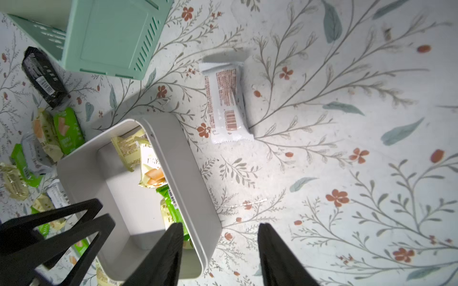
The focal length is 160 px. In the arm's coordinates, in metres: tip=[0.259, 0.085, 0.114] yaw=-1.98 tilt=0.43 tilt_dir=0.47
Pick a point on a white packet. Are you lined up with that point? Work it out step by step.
White packet: at (221, 74)
Spot straight below the gripper: (252, 167)
Error right in the picture ≈ -0.032 m
Error up in the picture ≈ 0.099 m
Picture right, in the arm's axes = (cos(yaw), sin(yaw)) = (cos(-1.98), sin(-1.98)) = (-0.398, -0.917)
Picture up, in the arm's axes = (-sin(yaw), cos(yaw)) = (0.917, -0.398)
Move = error right × picture right + error up × picture up = -0.032 × (-0.398, -0.917) + 0.099 × (0.917, -0.398) = (0.104, -0.010) m
New position = tip + move = (0.259, 0.085) + (0.104, -0.010) = (0.363, 0.075) m
Distance to move = √(0.104² + (-0.010)²) = 0.104 m
Lined up (within 0.02 m)? 0.104 ≥ 0.02, so no
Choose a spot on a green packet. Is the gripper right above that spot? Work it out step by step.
Green packet: at (70, 137)
Spot straight below the gripper: (252, 167)
Error right in the picture ≈ -0.310 m
Error up in the picture ≈ 0.017 m
Picture right, in the arm's axes = (cos(yaw), sin(yaw)) = (cos(-1.98), sin(-1.98)) = (-0.398, -0.917)
Picture up, in the arm's axes = (-sin(yaw), cos(yaw)) = (0.917, -0.398)
Move = error right × picture right + error up × picture up = -0.310 × (-0.398, -0.917) + 0.017 × (0.917, -0.398) = (0.139, 0.278) m
New position = tip + move = (0.259, 0.085) + (0.139, 0.278) = (0.398, 0.363) m
Distance to move = √(0.139² + 0.278²) = 0.311 m
Lined up (within 0.02 m)? 0.311 ≥ 0.02, so no
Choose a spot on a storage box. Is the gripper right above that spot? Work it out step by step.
Storage box: at (93, 174)
Spot straight below the gripper: (252, 167)
Error right in the picture ≈ -0.263 m
Error up in the picture ≈ -0.039 m
Picture right, in the arm's axes = (cos(yaw), sin(yaw)) = (cos(-1.98), sin(-1.98)) = (-0.398, -0.917)
Picture up, in the arm's axes = (-sin(yaw), cos(yaw)) = (0.917, -0.398)
Move = error right × picture right + error up × picture up = -0.263 × (-0.398, -0.917) + (-0.039) × (0.917, -0.398) = (0.069, 0.257) m
New position = tip + move = (0.259, 0.085) + (0.069, 0.257) = (0.328, 0.342) m
Distance to move = √(0.069² + 0.257²) = 0.266 m
Lined up (within 0.02 m)? 0.266 ≥ 0.02, so no
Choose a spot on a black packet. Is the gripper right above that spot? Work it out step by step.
Black packet: at (37, 67)
Spot straight below the gripper: (252, 167)
Error right in the picture ≈ -0.355 m
Error up in the picture ≈ 0.125 m
Picture right, in the arm's axes = (cos(yaw), sin(yaw)) = (cos(-1.98), sin(-1.98)) = (-0.398, -0.917)
Picture up, in the arm's axes = (-sin(yaw), cos(yaw)) = (0.917, -0.398)
Move = error right × picture right + error up × picture up = -0.355 × (-0.398, -0.917) + 0.125 × (0.917, -0.398) = (0.256, 0.276) m
New position = tip + move = (0.259, 0.085) + (0.256, 0.276) = (0.515, 0.361) m
Distance to move = √(0.256² + 0.276²) = 0.376 m
Lined up (within 0.02 m)? 0.376 ≥ 0.02, so no
